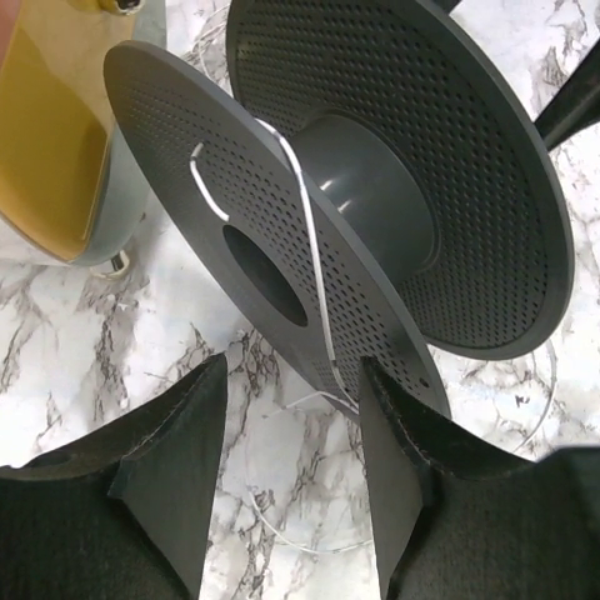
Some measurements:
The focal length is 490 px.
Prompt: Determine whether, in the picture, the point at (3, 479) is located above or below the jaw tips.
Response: below

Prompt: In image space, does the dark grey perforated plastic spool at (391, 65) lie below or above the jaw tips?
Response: above

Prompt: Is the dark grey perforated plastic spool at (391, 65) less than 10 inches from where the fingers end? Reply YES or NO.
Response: YES

